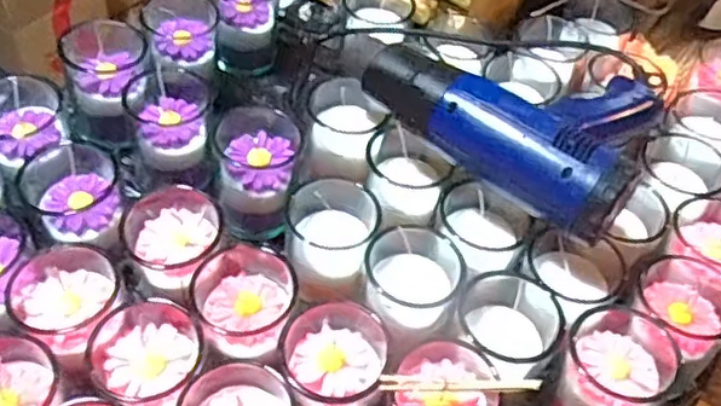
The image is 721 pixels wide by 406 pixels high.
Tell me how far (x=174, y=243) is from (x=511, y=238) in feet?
0.852

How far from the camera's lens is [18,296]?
1.649 feet

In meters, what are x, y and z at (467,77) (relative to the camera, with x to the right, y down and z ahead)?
(0.080, -0.094, 0.552)

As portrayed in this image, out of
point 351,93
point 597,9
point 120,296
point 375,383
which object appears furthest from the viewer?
point 597,9

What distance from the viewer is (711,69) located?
69.9 centimetres

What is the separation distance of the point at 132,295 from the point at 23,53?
1.259m

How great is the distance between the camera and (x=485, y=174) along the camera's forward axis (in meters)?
0.542

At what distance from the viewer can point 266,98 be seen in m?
0.750

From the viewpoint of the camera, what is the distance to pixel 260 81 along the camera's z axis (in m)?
0.755

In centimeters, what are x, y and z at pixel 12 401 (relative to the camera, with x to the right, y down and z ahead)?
(-21.8, 12.5, 46.0)

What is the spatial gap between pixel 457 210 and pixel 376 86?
4.79 inches

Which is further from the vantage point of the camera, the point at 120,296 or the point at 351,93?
the point at 351,93

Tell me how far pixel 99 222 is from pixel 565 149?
0.346m

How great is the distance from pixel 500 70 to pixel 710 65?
0.699ft

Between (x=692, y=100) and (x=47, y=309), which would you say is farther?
(x=692, y=100)

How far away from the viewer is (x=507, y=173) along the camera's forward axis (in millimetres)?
530

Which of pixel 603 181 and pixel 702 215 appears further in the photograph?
pixel 702 215

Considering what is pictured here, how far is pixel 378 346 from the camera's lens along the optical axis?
0.503m

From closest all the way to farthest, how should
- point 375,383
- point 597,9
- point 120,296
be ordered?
point 375,383, point 120,296, point 597,9

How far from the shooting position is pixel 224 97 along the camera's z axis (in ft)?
2.442

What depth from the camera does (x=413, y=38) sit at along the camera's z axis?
0.697 metres

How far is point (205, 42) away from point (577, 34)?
0.357 metres

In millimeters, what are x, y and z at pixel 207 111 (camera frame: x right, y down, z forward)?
(-131, -78, 627)
